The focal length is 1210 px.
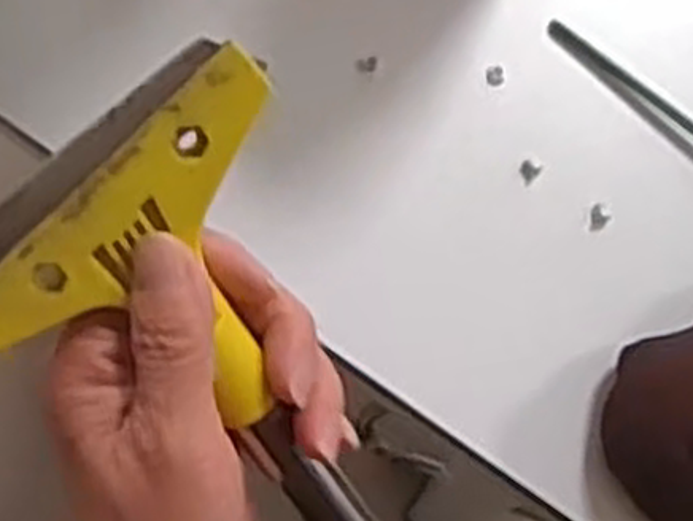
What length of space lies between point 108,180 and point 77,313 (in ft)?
0.12

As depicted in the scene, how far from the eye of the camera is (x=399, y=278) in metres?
0.57

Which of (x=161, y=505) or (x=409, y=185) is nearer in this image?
(x=161, y=505)

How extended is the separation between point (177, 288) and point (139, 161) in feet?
0.11

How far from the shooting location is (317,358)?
1.109ft

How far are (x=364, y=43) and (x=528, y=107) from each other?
8.4 cm

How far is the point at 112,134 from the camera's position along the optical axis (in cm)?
30.1

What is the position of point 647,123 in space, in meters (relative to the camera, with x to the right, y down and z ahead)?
(0.141, -0.064, 0.597)

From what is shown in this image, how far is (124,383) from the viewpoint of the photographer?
31.2 centimetres

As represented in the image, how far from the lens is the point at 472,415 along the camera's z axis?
1.825 feet

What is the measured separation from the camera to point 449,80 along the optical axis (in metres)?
0.60

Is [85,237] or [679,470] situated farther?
[679,470]

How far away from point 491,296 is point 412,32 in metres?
0.14

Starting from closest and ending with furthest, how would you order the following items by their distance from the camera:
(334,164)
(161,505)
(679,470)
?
(161,505) < (679,470) < (334,164)

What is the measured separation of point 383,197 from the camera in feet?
1.91

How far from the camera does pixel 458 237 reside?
0.58 m

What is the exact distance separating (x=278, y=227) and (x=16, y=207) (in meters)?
0.27

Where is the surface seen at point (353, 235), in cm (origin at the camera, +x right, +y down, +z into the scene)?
(0.3, -1.1, 57.5)

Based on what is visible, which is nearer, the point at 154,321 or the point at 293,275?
the point at 154,321

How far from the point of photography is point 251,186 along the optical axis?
56.5 centimetres

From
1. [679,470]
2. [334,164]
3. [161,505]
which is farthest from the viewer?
[334,164]

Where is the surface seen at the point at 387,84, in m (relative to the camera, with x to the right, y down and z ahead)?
(0.019, -0.084, 0.599)

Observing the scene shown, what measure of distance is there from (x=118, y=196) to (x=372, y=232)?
283 millimetres
